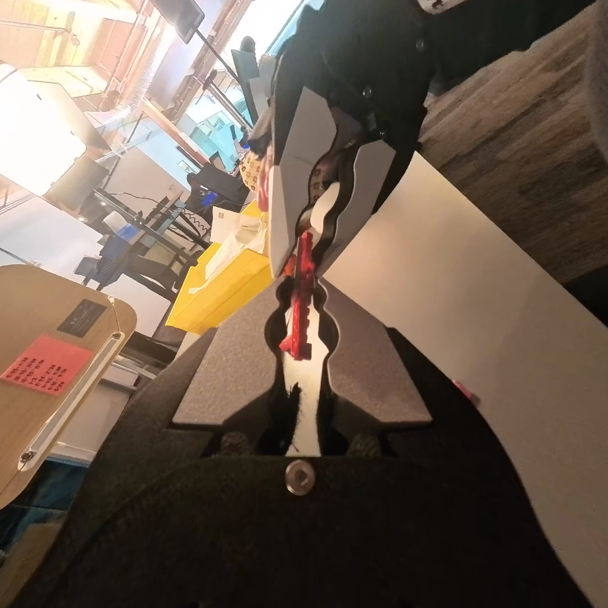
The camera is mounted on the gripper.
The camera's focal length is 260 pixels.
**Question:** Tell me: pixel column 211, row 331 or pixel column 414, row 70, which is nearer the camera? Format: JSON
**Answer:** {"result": "pixel column 211, row 331"}

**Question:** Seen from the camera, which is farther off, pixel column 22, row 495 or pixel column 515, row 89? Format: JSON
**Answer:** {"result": "pixel column 22, row 495"}

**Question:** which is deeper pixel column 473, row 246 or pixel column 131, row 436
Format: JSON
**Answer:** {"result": "pixel column 473, row 246"}

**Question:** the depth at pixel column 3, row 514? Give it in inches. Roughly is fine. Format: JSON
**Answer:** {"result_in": 111}

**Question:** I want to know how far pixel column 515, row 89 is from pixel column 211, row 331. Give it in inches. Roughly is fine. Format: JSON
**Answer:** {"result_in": 85}

